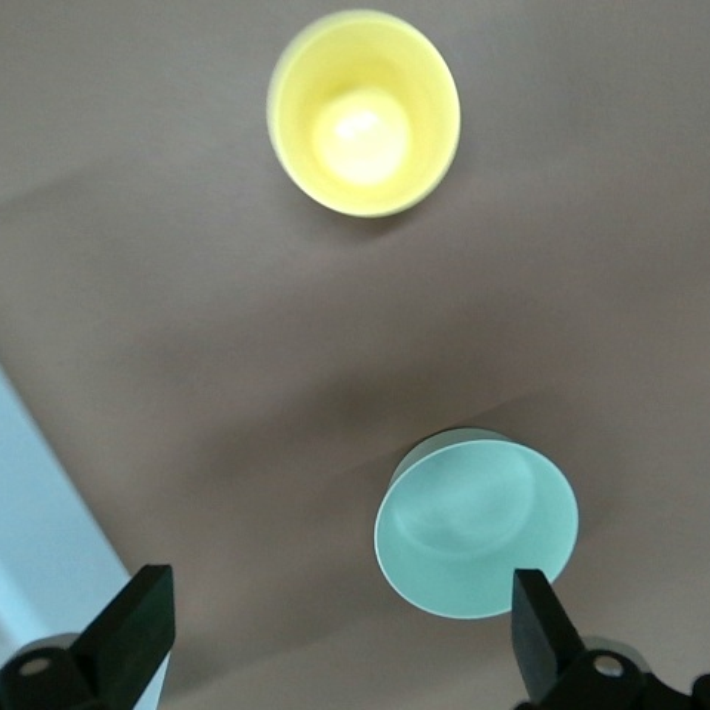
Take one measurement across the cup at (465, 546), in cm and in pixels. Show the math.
Real size ≈ 12.5 cm
Edge pixels: (433, 613), (517, 443)
Size in pixels = √((517 − 433)² + (613 − 443)²) = 190 px
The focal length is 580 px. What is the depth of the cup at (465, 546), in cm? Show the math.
Distance from the camera = focal length × real size / size in pixels = 580 × 12.5 / 190 = 38.2 cm
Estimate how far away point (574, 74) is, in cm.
30.8
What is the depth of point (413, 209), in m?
0.325
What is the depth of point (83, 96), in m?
0.296
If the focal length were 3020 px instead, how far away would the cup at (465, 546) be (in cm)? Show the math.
Distance from the camera = focal length × real size / size in pixels = 3020 × 12.5 / 190 = 198.7 cm
